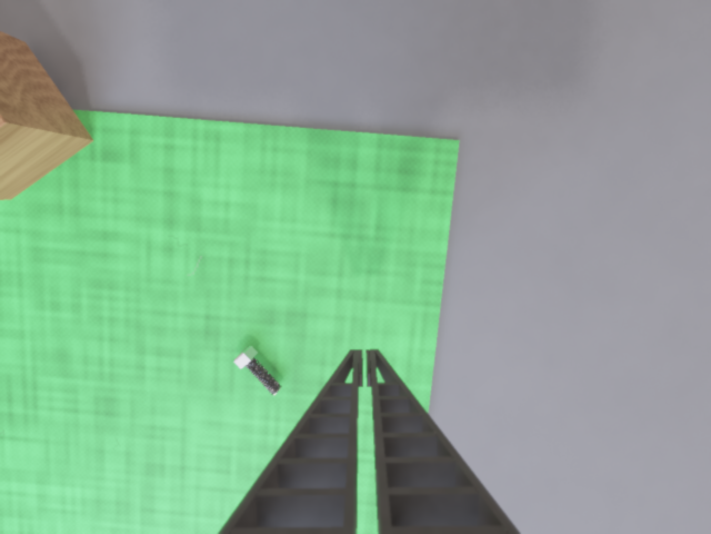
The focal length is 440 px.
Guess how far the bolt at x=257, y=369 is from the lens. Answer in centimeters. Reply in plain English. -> The camera is separated from the bolt at x=257, y=369 by 18.5 centimetres.
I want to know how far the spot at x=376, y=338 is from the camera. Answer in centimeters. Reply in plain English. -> Relative to the camera, the spot at x=376, y=338 sits at a depth of 18.8 centimetres.
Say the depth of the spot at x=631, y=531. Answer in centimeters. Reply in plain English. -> The depth of the spot at x=631, y=531 is 20.2 centimetres.
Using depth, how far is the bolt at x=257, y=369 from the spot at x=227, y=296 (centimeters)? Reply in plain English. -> In the real scene, the bolt at x=257, y=369 and the spot at x=227, y=296 are separated by 3.4 centimetres, point to point.
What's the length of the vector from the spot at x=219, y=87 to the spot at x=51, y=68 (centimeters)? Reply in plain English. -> Measured in 3D, the distance from the spot at x=219, y=87 to the spot at x=51, y=68 is 6.8 centimetres.
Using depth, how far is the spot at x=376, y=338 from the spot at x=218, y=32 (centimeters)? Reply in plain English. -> Taking depth into account, the spot at x=376, y=338 and the spot at x=218, y=32 are 13.9 centimetres apart.
